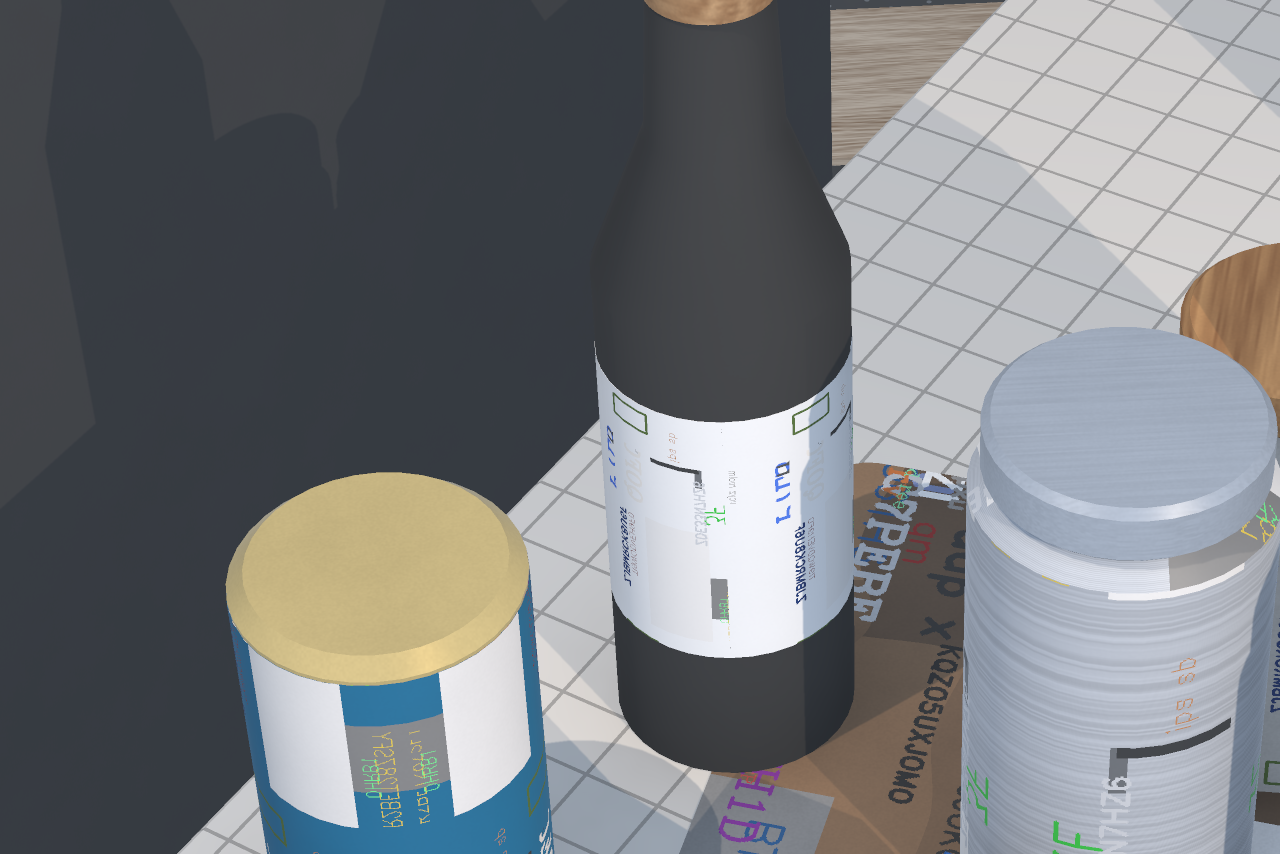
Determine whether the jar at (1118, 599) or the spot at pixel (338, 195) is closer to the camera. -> The jar at (1118, 599).
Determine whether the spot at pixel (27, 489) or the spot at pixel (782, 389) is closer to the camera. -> The spot at pixel (782, 389).
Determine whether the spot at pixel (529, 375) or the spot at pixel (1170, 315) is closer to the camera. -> The spot at pixel (1170, 315).
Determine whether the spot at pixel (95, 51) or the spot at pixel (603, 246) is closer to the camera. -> The spot at pixel (603, 246).
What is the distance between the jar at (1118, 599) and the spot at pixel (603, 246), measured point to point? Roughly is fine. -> ~0.15 meters.
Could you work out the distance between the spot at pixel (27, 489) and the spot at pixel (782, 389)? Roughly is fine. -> ~0.43 meters.
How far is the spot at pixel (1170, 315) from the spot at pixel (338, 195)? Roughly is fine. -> ~0.37 meters.
